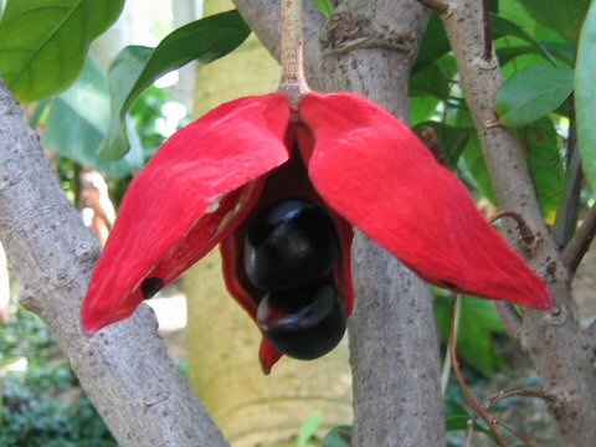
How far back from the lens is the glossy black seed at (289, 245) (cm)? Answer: approximately 28 centimeters
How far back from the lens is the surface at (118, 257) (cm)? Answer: approximately 25 centimeters
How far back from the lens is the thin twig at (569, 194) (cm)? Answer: approximately 36 centimeters
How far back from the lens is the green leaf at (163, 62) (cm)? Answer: approximately 38 centimeters
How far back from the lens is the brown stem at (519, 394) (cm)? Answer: approximately 35 centimeters
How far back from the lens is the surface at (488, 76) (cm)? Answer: approximately 33 centimeters
